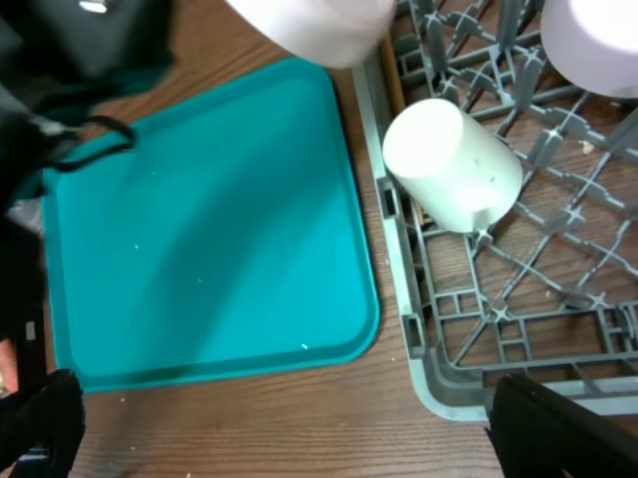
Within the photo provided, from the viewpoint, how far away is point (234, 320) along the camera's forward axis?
44.5 centimetres

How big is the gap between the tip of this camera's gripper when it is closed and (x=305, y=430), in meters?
0.352

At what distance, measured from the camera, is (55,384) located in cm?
8.1

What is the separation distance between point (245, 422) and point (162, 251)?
20.7 centimetres

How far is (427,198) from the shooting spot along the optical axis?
0.303 m

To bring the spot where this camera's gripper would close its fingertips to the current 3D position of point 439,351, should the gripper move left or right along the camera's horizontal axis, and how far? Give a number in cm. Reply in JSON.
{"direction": "right", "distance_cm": 10.0}

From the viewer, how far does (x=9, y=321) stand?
0.230m

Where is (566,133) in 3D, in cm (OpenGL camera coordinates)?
(19.8, 8.5, -35.9)

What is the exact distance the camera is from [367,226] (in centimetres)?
40.7

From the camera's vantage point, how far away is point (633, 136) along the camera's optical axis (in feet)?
0.984

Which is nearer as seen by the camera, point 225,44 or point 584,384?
point 584,384

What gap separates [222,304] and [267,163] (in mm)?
155

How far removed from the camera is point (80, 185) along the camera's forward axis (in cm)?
53.4

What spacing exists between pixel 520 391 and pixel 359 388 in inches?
12.99

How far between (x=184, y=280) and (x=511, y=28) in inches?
15.10

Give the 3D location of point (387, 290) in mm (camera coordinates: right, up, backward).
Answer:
(61, -46, -397)

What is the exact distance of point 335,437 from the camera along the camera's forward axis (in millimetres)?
404

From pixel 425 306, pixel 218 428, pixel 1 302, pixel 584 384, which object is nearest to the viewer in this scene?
pixel 1 302

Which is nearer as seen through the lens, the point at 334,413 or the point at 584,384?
the point at 584,384

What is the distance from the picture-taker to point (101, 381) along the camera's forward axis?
1.630ft

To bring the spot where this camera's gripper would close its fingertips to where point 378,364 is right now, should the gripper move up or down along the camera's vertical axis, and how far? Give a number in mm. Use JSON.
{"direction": "down", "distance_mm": 79}

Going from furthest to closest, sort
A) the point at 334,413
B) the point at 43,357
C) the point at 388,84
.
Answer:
1. the point at 43,357
2. the point at 334,413
3. the point at 388,84

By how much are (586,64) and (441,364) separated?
0.231m

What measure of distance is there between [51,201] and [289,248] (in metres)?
0.348

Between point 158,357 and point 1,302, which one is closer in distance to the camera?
point 1,302

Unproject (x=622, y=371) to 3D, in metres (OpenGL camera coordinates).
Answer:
(0.217, -0.095, -0.325)

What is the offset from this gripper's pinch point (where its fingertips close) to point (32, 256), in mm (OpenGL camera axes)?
(-157, 24, -140)
